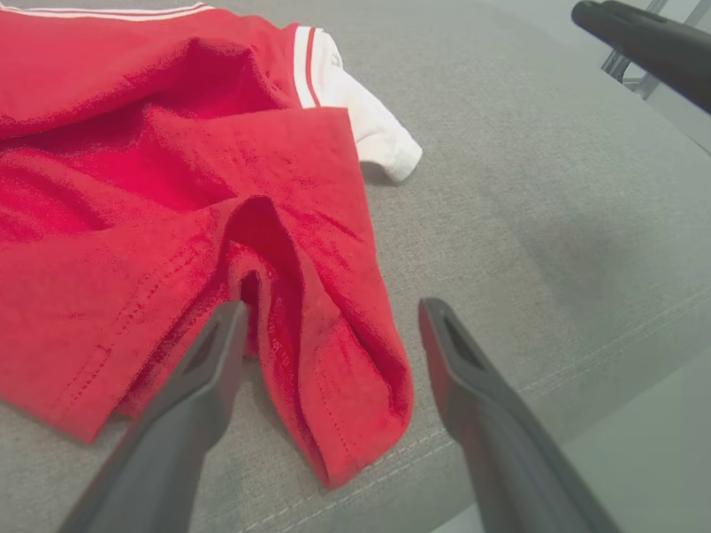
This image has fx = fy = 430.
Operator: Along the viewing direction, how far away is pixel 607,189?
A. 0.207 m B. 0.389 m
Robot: B
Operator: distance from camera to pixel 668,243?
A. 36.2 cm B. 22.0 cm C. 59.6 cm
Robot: A
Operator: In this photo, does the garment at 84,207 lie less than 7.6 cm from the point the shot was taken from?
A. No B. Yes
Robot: A
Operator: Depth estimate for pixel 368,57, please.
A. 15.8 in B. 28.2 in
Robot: A
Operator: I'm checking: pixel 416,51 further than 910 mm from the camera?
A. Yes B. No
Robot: B
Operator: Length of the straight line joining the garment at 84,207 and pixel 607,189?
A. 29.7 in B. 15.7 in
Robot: B
